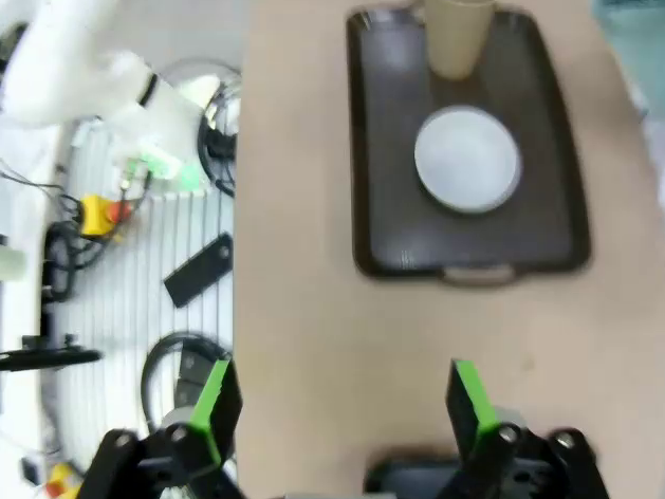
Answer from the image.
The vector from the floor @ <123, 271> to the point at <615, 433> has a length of 85.3 centimetres.
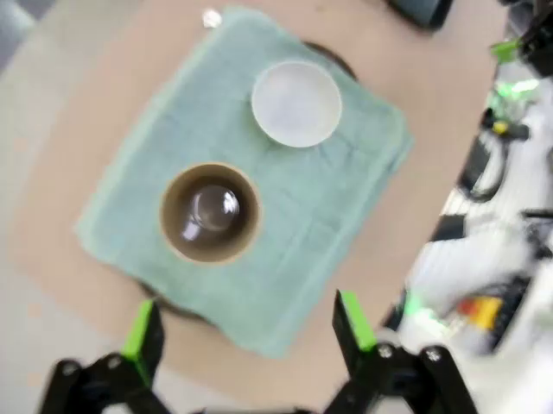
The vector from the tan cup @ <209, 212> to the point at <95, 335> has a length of 26.5 centimetres.
